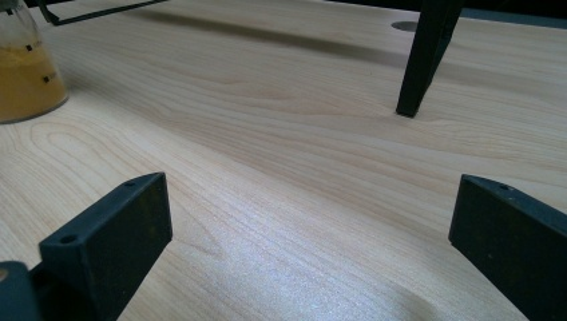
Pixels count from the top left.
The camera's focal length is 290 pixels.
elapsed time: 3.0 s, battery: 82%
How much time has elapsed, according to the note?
3.0 s

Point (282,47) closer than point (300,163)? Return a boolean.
false

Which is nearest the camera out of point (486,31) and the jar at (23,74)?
the jar at (23,74)

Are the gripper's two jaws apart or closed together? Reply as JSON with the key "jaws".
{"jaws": "apart"}

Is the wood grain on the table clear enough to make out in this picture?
Yes, it's visible

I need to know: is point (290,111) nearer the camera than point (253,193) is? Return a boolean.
false

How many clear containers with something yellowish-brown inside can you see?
Just one

